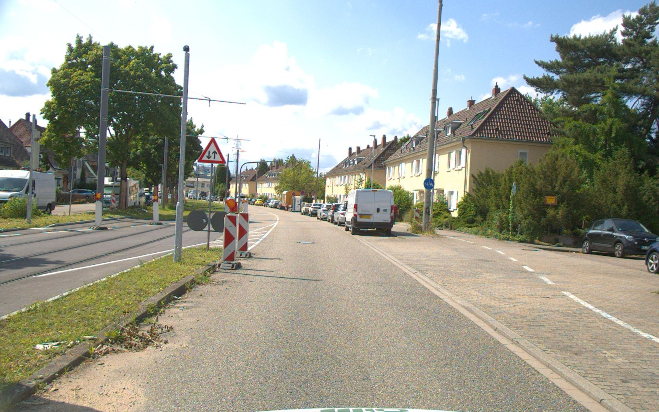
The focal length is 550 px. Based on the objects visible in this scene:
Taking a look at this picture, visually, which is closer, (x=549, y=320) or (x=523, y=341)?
(x=523, y=341)

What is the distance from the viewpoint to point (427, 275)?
40.0ft

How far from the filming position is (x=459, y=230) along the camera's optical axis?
33006 mm

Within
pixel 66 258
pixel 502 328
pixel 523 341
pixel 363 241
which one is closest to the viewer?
pixel 523 341

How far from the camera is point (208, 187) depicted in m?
12.8

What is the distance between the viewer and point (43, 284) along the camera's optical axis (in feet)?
32.6

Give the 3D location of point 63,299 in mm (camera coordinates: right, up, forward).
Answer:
(-3828, -1295, 7813)

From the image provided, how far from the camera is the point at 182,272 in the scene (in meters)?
10.7

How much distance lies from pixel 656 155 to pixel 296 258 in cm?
2968

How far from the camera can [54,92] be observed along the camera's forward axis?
1550 inches

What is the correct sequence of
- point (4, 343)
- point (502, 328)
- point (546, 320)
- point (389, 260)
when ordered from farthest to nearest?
point (389, 260) > point (546, 320) > point (502, 328) > point (4, 343)

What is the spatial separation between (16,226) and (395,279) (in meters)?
17.7

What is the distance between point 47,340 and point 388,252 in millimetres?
13101

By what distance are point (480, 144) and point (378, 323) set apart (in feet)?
109

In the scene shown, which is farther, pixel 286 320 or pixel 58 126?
pixel 58 126

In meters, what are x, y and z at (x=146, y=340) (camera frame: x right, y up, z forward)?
(-2.01, -1.40, 5.94)

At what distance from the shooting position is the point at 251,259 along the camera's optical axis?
1499cm

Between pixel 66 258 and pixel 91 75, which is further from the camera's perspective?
pixel 91 75

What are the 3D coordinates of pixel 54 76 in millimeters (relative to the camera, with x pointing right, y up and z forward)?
(-19959, 8570, 39406)

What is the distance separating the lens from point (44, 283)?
10069 mm

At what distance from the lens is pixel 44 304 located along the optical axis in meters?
7.59

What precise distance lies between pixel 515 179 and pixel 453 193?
12004 millimetres

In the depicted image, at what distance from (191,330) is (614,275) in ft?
35.6
